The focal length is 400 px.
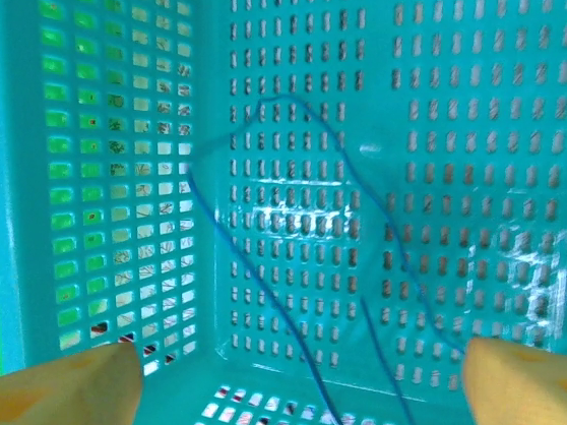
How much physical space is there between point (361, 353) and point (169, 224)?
0.126 metres

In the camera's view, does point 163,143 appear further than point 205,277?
No

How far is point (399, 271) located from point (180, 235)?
11.9 cm

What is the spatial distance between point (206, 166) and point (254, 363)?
0.399 feet

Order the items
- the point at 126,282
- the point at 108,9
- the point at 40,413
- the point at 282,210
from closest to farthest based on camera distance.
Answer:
the point at 40,413 → the point at 108,9 → the point at 126,282 → the point at 282,210

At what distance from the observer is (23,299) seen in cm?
15.9

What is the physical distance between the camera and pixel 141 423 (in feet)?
0.659

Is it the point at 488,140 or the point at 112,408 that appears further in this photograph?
the point at 488,140

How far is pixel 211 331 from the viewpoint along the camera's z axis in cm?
24.5

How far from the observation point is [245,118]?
8.78 inches

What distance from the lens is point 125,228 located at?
0.635 ft

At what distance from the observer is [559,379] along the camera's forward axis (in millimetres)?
69

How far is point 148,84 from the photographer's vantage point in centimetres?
19.7

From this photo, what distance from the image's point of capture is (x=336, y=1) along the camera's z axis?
195 mm

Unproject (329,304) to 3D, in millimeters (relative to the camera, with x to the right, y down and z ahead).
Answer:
(26, 51, 218)

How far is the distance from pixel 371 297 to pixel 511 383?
0.448 ft

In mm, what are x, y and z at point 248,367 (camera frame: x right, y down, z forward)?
(-21, 94, 243)

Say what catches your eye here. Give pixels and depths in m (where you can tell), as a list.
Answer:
- blue basket (113,168): 0.189 m
- blue cable (245,257)
